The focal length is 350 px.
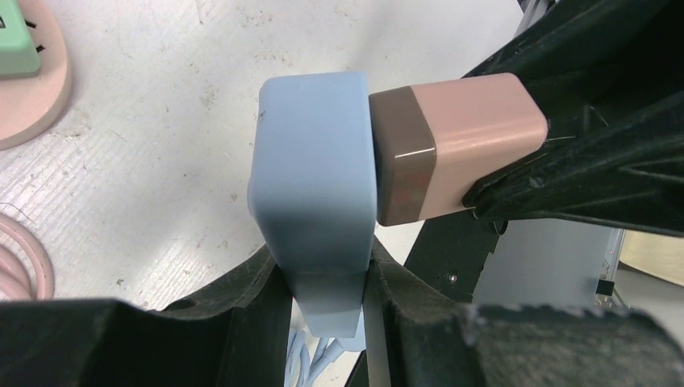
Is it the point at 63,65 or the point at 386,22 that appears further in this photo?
the point at 386,22

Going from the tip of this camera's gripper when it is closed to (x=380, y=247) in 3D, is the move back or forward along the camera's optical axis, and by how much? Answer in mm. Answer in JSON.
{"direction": "back", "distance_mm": 28}

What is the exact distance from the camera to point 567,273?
2.039ft

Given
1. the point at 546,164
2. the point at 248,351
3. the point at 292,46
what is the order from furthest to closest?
the point at 292,46 > the point at 546,164 > the point at 248,351

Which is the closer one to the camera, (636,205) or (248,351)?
(248,351)

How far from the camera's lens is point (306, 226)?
77 millimetres

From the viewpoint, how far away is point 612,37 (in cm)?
10.5

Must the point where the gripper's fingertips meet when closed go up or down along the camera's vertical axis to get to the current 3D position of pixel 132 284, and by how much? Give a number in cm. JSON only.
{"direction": "down", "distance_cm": 4.1}

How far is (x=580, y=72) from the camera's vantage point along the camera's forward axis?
115mm

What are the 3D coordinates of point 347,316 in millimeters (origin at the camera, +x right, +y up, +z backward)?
(3, -50, -148)

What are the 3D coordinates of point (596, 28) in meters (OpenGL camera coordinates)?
(0.074, 0.049, -0.100)

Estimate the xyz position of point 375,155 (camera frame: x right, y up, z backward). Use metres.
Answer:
(0.009, 0.011, -0.093)

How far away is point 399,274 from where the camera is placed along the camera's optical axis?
0.316 ft

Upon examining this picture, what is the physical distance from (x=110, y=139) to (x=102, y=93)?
29 mm

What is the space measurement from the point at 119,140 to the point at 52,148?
0.116 feet

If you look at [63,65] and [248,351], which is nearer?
[248,351]

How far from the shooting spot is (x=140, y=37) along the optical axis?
233mm

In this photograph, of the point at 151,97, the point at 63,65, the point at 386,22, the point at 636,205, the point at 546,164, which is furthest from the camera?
the point at 386,22

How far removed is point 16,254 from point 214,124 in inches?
5.58

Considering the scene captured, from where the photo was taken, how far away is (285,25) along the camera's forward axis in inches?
11.62

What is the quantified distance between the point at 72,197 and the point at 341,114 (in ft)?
0.70

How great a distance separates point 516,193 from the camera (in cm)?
9.5

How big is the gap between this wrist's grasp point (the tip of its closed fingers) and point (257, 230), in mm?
147

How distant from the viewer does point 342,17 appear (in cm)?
32.9

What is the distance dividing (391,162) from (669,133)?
0.07 m

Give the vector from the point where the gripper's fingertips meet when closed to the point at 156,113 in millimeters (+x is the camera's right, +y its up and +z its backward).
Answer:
(-121, 75, -90)

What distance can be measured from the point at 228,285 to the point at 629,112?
153 mm
